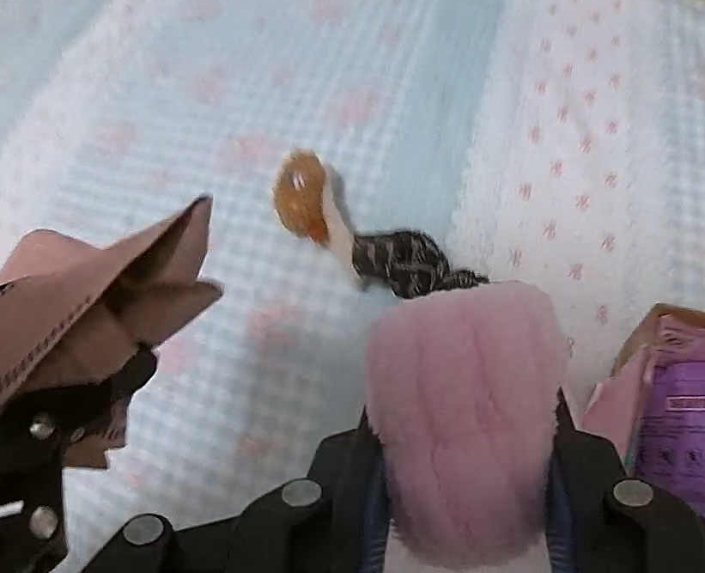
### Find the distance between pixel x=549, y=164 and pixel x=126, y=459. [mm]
Roughly 420 mm.

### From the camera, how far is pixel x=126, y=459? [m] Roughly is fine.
I'd estimate 0.38 m.

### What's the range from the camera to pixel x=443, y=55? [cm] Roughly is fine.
Maybe 48 cm.

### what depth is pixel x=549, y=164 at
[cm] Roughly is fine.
About 41 cm from the camera.

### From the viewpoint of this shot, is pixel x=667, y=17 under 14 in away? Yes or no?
No.

